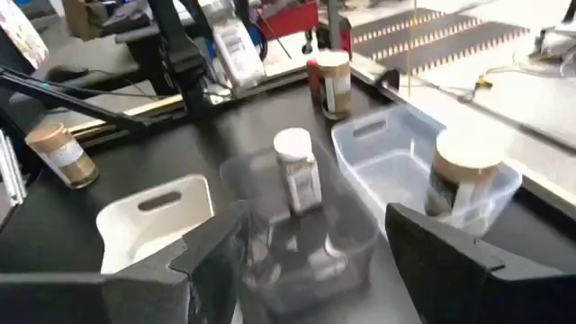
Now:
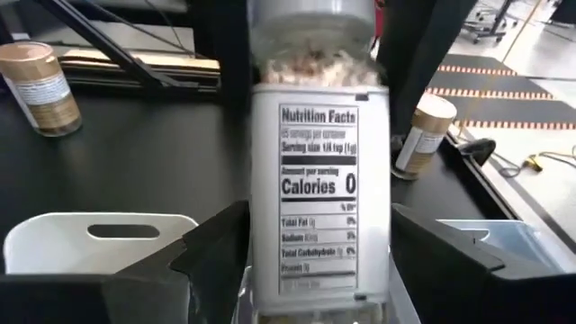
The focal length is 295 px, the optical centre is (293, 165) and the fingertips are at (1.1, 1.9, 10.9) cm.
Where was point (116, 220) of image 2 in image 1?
[153, 194]
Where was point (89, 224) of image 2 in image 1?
[138, 203]
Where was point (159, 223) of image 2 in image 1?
[179, 187]
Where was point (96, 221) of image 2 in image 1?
[142, 199]
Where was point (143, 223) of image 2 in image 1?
[169, 191]
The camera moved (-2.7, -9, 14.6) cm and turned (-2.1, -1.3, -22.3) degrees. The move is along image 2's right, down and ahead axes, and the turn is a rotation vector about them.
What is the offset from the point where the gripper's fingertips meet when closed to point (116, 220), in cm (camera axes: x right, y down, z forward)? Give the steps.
Match in image 1: (153, 194)
Lens distortion: small
Without the rotation = (153, 194) rotated by (2.1, 1.3, 22.3) degrees = (162, 130)
Parallax in y = 130 - 220 = -90 px
Pixels from centre = 130 - 165 = -35 px
Depth = (focal length * move down - pixels from centre * move ahead) / parallax = (295 * (-9) - (-35) * 14.6) / (-90) = (-2655 - (-511)) / (-90) = -2144 / (-90) = 23.8 cm
Right of the camera ~ -14.4 cm
Down from the camera ~ 4.4 cm
From the fingertips = (right, down, depth) - fingertips = (-14.4, 4.4, 23.8) - (1.1, 1.9, 10.9) = (-15.5, 2.5, 12.9) cm
Between the fingers? no
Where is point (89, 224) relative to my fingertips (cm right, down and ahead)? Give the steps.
Match in image 1: (138, 203)
Lens distortion: small
Without the rotation = (138, 203) rotated by (2.1, 1.3, 22.3) degrees = (146, 132)
Parallax in y = 132 - 224 = -92 px
Pixels from centre = 132 - 165 = -33 px
Depth = (focal length * move down - pixels from centre * move ahead) / parallax = (295 * (-9) - (-33) * 14.6) / (-92) = (-2655 - (-481.8)) / (-92) = -2173.2 / (-92) = 23.6 cm
Right of the camera ~ -16.5 cm
Down from the camera ~ 4.8 cm
From the fingertips = (right, down, depth) - fingertips = (-16.5, 4.8, 23.6) - (1.1, 1.9, 10.9) = (-17.6, 2.9, 12.7) cm
Between the fingers? no
